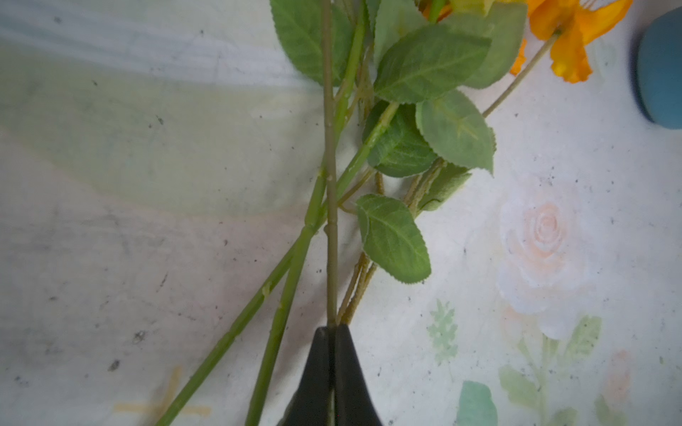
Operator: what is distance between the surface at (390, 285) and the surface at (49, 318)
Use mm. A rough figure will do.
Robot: approximately 139 mm
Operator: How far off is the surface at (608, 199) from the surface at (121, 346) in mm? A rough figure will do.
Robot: approximately 337 mm
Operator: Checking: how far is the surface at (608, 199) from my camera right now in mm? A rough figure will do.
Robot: approximately 202 mm
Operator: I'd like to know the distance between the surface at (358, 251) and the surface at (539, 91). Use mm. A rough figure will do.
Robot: approximately 178 mm
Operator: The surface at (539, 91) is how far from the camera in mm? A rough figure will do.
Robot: approximately 175 mm
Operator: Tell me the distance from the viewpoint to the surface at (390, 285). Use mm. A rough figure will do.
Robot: approximately 130 mm
